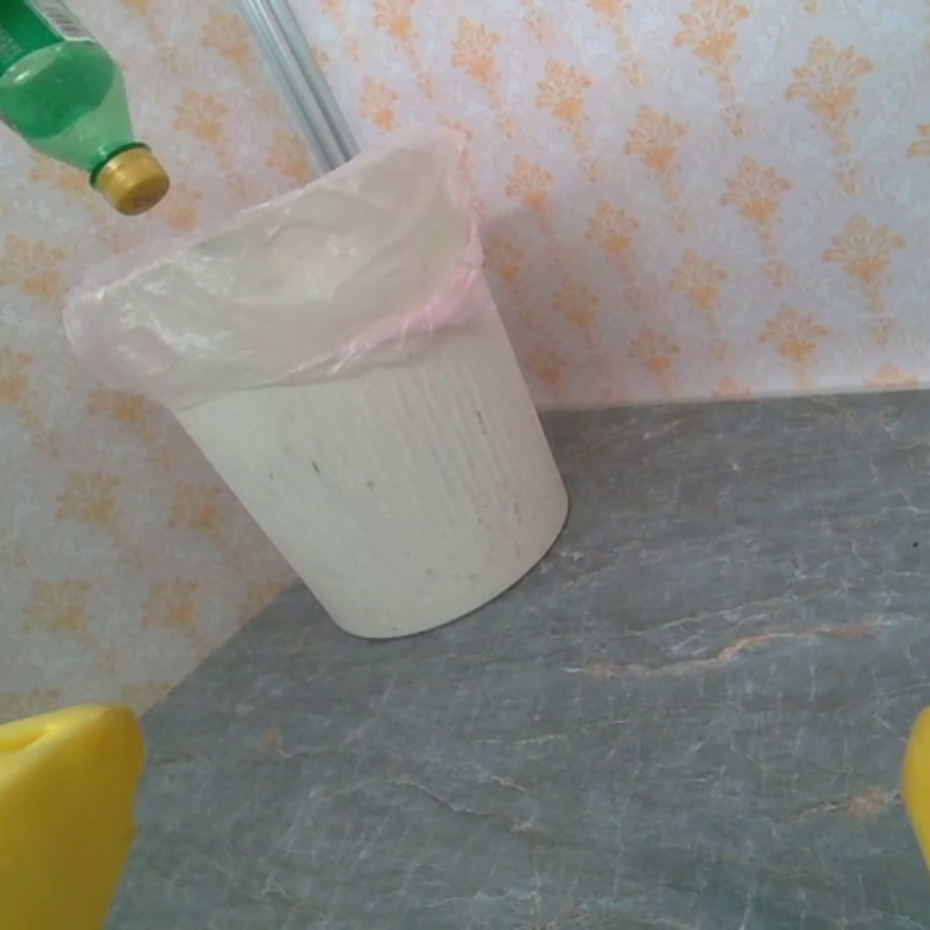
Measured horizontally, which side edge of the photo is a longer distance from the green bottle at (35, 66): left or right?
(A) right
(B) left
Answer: A
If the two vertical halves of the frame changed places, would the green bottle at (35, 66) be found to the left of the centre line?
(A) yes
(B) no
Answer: B
